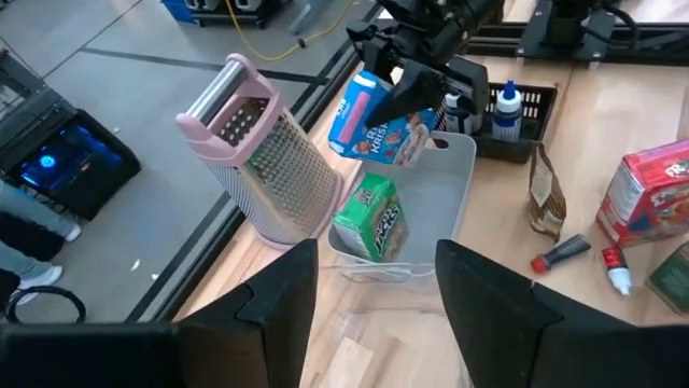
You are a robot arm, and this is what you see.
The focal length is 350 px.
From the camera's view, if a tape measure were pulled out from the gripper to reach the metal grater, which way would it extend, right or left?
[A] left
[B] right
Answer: [A]
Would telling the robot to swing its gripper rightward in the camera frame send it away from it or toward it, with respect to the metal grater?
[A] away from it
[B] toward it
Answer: [A]
